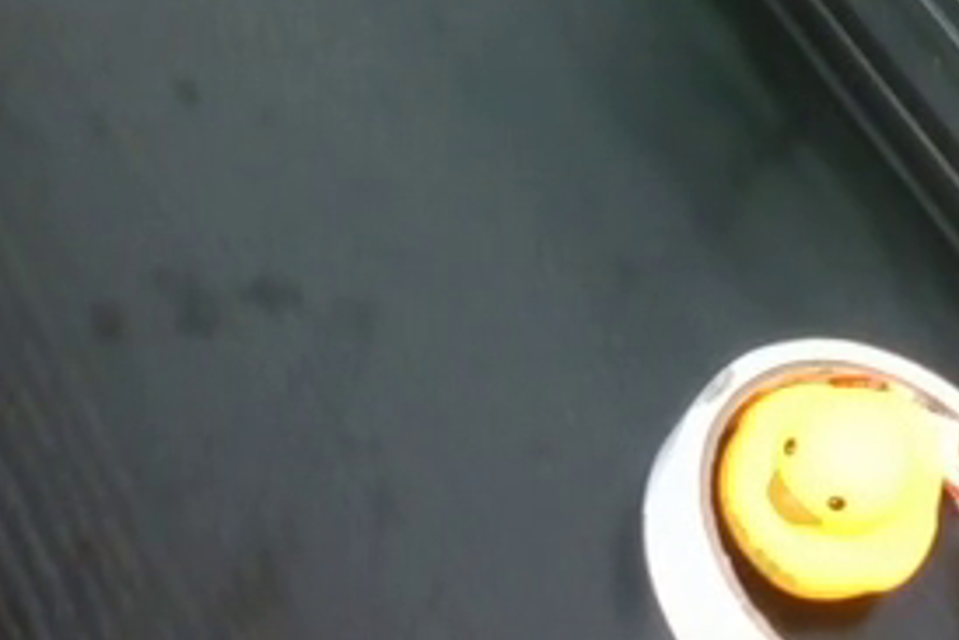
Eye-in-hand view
Query: Taking x to grow rightward, would the offset dx = x_centre - x_object for the yellow duck be negative or positive?
Result: Negative
Query: I want a half-size crop that excludes the yellow duck. Which half do I discard, right or left?
Result: Right
